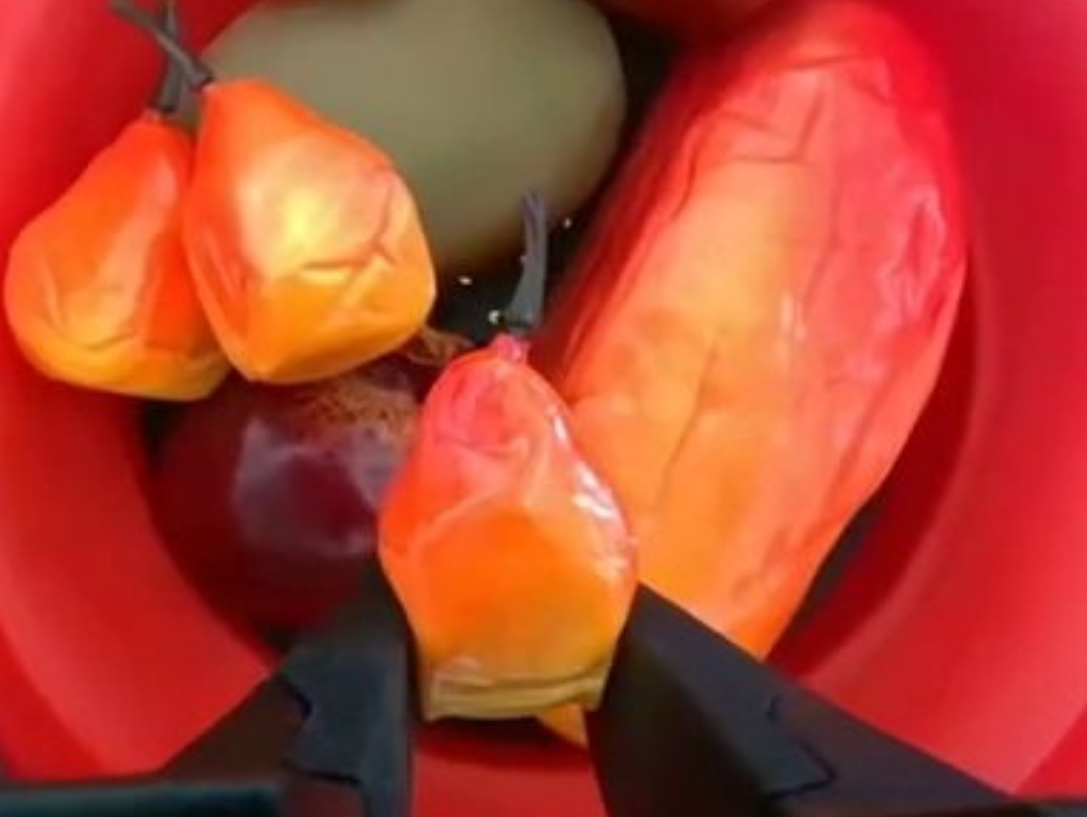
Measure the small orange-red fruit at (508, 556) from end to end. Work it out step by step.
Physical span ≈ 3.6 cm
Edge pixels: (455, 364), (551, 706)
Apparent span = √((551 − 455)² + (706 − 364)²) = 355 px
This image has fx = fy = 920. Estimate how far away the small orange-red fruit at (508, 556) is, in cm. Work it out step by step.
Distance from the camera = focal length × physical span ÷ apparent span = 920 × 3.6 ÷ 355 = 9.3 cm
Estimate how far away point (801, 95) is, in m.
0.124
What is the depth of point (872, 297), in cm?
12.5
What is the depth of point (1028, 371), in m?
0.145
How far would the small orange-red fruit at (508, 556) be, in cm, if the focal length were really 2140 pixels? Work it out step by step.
Distance from the camera = focal length × physical span ÷ apparent span = 2140 × 3.6 ÷ 355 = 21.7 cm
